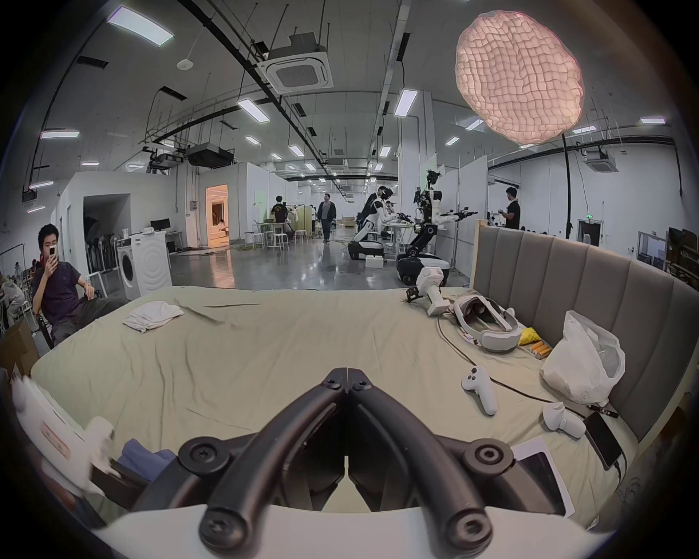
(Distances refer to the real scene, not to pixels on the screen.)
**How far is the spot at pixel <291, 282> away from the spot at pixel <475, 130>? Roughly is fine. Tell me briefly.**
They're about 7.6 m apart.

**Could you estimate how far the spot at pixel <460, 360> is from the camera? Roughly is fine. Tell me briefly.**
I'd estimate 0.5 m.

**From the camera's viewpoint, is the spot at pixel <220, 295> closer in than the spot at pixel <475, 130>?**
yes

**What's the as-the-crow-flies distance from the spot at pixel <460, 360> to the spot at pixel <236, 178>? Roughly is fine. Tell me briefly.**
I'd say 7.7 m.

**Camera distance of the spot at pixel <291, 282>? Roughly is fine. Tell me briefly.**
Somewhere near 2.7 m.

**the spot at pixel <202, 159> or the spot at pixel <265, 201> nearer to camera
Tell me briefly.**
The nearer one is the spot at pixel <202, 159>.

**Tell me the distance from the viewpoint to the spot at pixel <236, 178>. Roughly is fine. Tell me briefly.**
5.8 m, roughly.

